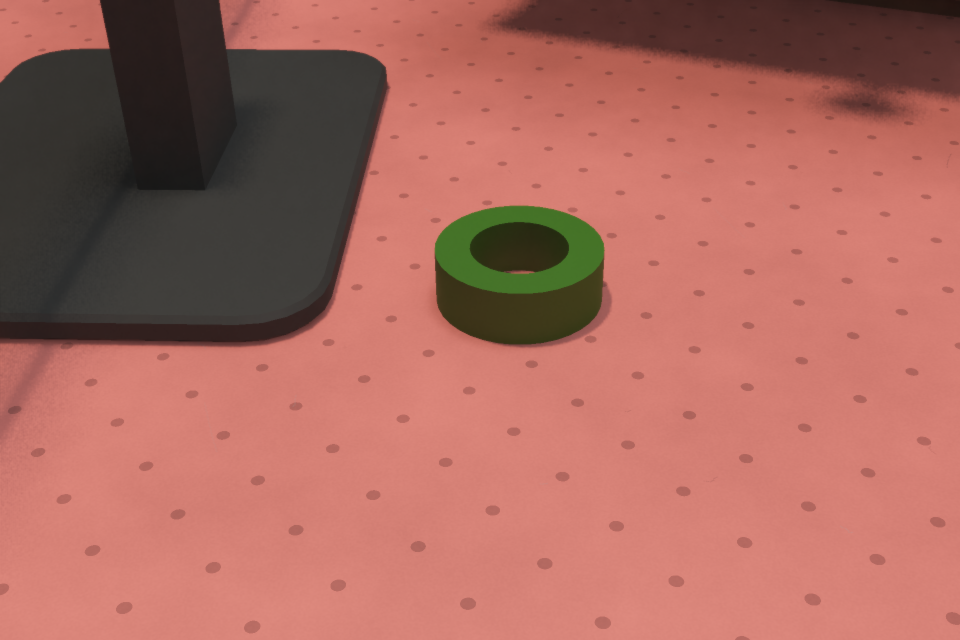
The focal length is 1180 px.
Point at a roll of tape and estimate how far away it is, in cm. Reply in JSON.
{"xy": [519, 297], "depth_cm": 35.8}
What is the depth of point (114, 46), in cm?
40.2
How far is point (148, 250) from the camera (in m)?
0.40
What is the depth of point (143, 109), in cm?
41.5
